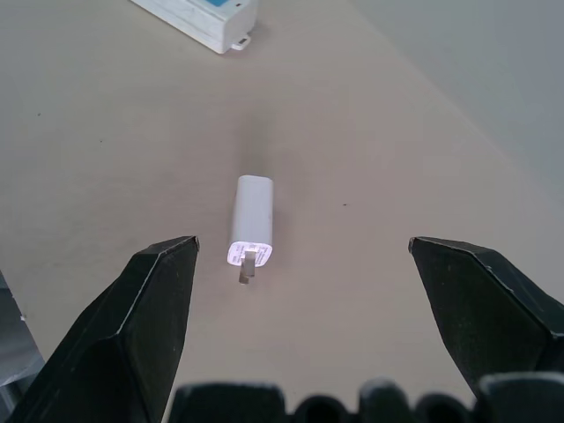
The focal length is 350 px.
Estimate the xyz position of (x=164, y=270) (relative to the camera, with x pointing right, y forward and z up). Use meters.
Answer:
(-0.024, 0.075, -0.013)

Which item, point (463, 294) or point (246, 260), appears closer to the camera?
point (463, 294)

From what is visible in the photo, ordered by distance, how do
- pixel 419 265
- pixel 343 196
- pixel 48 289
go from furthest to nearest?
pixel 343 196 > pixel 48 289 > pixel 419 265

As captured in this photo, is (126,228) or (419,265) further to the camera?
(126,228)

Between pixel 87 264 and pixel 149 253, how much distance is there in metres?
0.156

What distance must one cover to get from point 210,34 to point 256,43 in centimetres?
5.9

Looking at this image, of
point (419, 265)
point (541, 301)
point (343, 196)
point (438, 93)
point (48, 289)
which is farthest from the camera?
point (438, 93)

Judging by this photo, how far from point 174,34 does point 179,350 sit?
30.9 centimetres

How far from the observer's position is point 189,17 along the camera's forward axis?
0.294 metres

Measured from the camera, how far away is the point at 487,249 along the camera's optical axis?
7.7 cm

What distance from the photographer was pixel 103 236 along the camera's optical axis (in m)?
0.215

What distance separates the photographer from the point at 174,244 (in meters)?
0.088

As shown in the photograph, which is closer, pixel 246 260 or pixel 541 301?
pixel 541 301

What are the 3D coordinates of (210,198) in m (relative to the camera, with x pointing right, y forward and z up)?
(-0.047, 0.249, 0.009)

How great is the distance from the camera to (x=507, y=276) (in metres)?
0.068

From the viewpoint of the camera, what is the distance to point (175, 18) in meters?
0.303

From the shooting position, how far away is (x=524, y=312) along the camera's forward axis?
6.2cm

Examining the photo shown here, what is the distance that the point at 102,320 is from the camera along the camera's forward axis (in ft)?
0.197

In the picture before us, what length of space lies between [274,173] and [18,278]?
0.586ft

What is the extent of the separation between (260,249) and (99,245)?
9.9 centimetres

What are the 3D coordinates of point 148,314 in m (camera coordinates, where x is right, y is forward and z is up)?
(-0.024, 0.066, -0.020)

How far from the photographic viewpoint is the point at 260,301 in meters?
0.223

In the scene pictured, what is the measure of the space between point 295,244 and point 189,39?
21.5 centimetres
